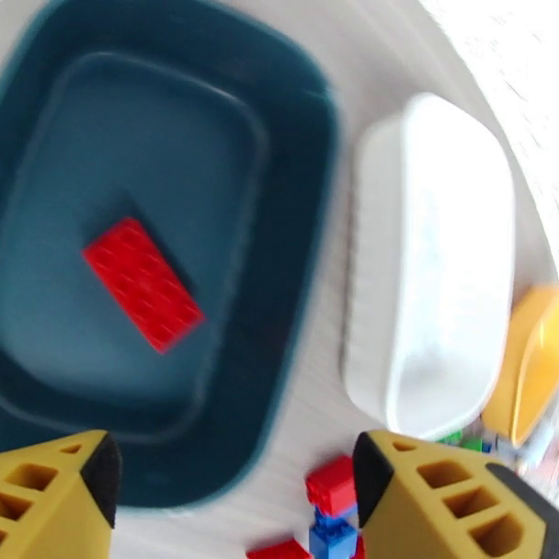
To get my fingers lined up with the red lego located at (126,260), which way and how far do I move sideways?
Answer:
Taken left-right from the claw, the red lego located at (126,260) is located 51 mm to the left.
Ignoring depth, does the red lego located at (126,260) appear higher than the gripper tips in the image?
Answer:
Yes.
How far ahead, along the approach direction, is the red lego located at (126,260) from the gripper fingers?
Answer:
To be level with the red lego located at (126,260), the gripper must still advance 117 mm.
